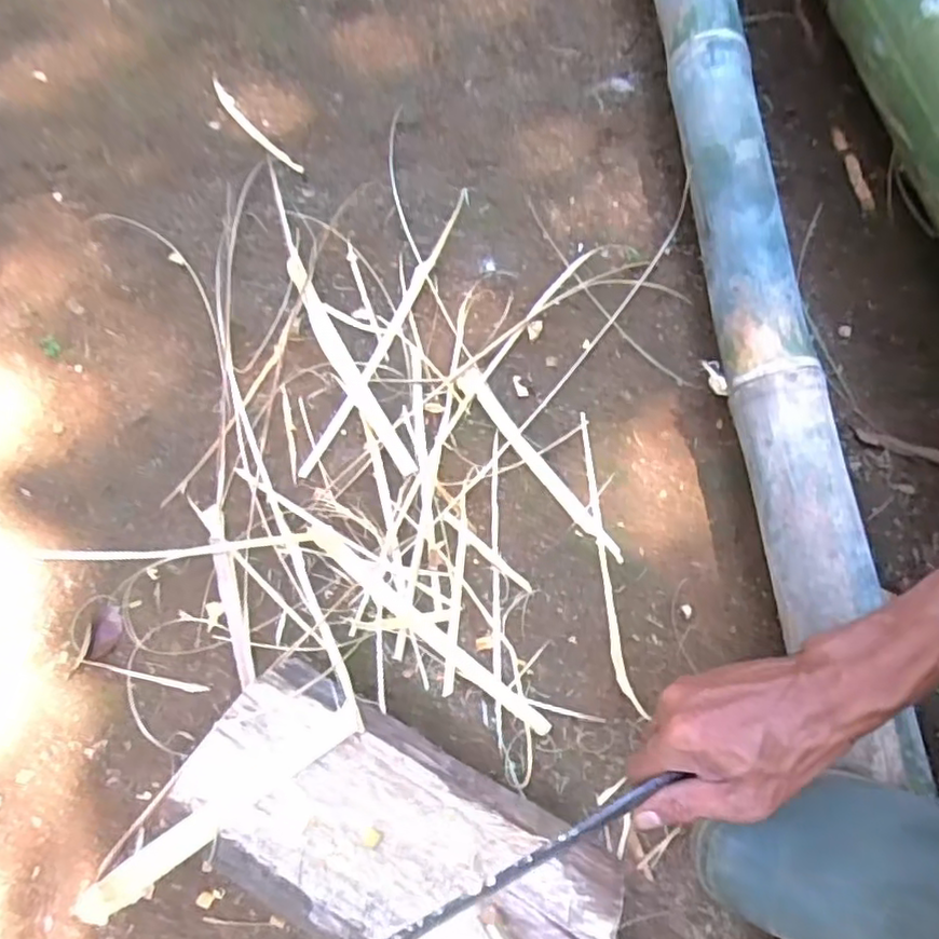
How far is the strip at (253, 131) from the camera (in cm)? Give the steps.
Endpoints: (212, 82), (302, 174)
Real span: about 14.9 cm
Apparent span = sqrt((302 - 212)^2 + (174 - 82)^2) = 129 px
Focal length: about 700 px
Distance = focal length * real span / apparent span = 700 * 14.9 / 129 = 80.9 cm
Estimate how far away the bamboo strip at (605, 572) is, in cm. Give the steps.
Endpoints: (580, 416), (642, 718)
Real span: about 27.2 cm
Apparent span = sqrt((642 - 580)^2 + (718 - 416)^2) = 308 px
Distance = focal length * real span / apparent span = 700 * 27.2 / 308 = 61.8 cm
